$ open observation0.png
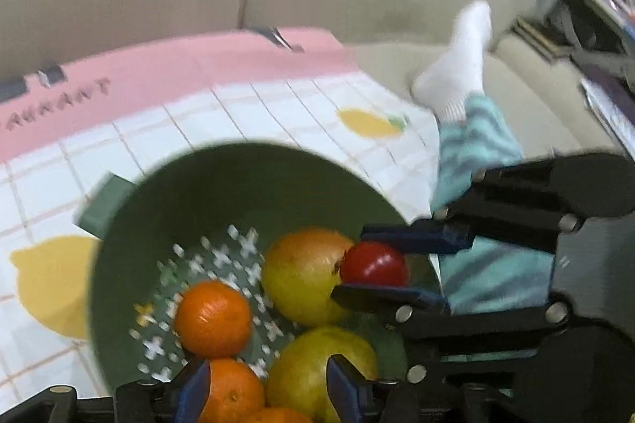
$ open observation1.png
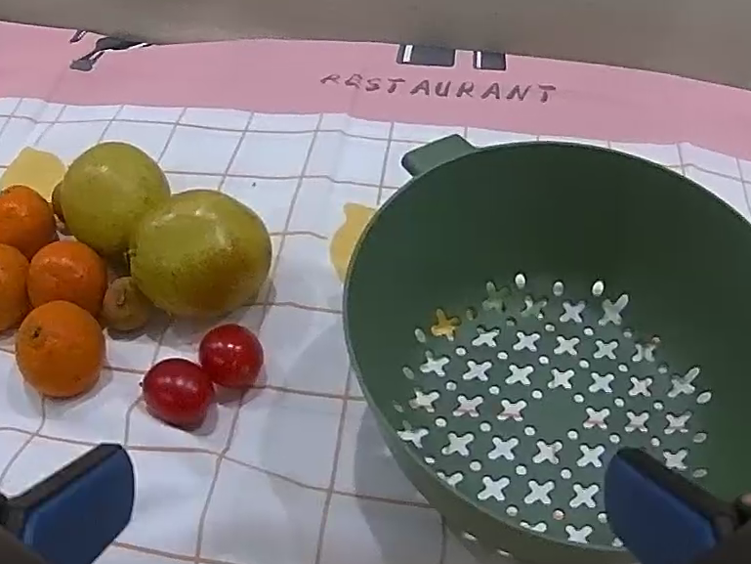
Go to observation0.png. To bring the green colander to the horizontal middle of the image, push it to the right.
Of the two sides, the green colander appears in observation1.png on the right.
